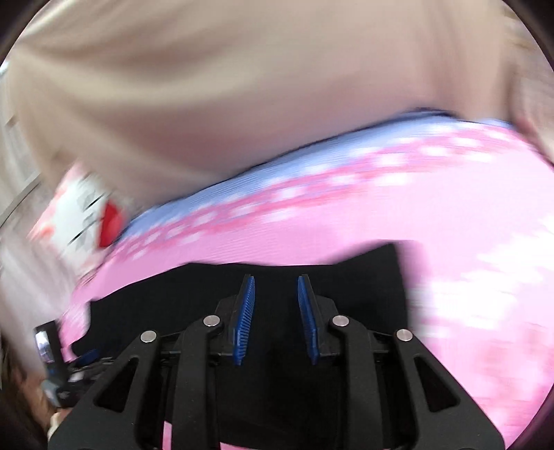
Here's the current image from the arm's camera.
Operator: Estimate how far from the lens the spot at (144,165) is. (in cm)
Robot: 45.9
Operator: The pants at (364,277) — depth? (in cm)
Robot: 19.3
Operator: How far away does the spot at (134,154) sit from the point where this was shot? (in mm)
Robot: 428
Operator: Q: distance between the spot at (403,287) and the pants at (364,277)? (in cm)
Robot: 4.2
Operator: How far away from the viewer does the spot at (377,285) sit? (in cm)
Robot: 18.0
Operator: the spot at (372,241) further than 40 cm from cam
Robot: No
